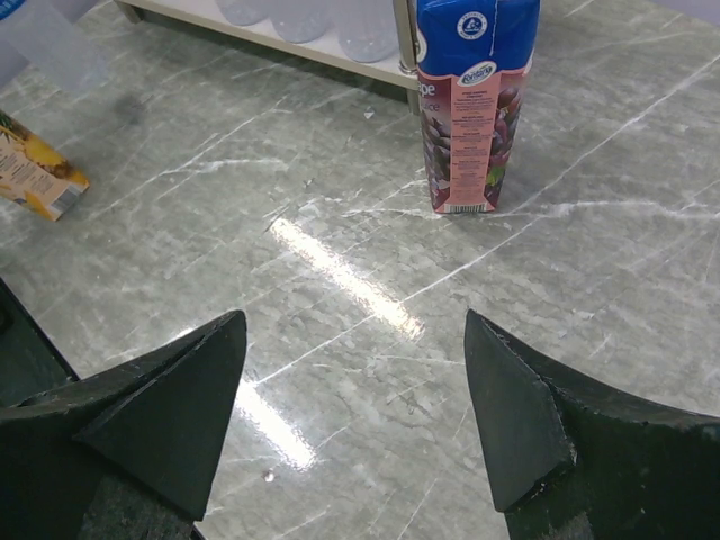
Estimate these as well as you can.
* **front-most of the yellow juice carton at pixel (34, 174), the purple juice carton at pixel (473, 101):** The purple juice carton.
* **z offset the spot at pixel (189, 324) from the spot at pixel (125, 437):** 37 cm.
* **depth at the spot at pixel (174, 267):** 48 cm.
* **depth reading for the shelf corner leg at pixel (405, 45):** 40 cm.
